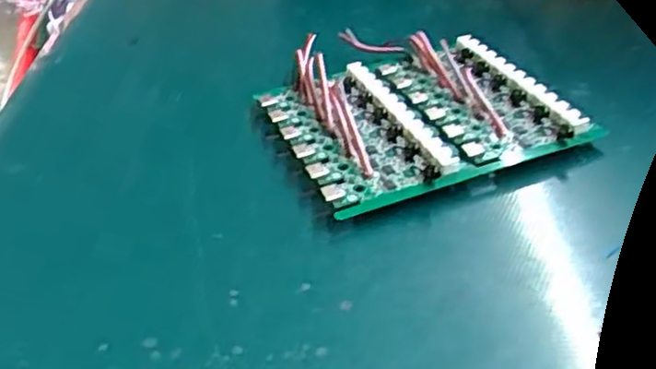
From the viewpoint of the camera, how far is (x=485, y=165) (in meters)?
0.285

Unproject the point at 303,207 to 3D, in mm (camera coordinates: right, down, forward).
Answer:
(-10, 9, 282)

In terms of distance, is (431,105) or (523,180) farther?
(431,105)

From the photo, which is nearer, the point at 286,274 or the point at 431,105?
the point at 286,274

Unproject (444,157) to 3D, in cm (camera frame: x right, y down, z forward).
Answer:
(4.7, -1.1, 28.3)

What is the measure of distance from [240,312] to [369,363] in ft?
0.162

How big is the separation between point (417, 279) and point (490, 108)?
0.104 meters

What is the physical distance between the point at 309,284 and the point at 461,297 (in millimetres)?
53

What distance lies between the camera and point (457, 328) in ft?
0.759

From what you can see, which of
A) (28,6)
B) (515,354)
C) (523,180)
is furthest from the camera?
(28,6)

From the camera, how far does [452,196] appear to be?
27.9 centimetres

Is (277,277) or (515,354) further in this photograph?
(277,277)

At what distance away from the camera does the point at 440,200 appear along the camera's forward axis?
0.277 metres

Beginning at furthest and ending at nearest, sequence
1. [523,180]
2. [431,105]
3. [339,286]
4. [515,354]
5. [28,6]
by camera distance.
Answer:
[28,6], [431,105], [523,180], [339,286], [515,354]

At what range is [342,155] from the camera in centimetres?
29.4

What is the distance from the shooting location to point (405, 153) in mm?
289

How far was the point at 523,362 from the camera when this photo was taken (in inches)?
8.53

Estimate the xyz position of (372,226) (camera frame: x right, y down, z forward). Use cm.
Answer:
(1.7, 1.6, 27.1)

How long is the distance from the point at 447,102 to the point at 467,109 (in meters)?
0.010

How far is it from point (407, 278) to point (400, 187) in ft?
0.139

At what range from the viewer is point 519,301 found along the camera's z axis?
0.233 m

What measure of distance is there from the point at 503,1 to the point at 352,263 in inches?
11.30

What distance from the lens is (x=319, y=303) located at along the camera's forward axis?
24.2 cm
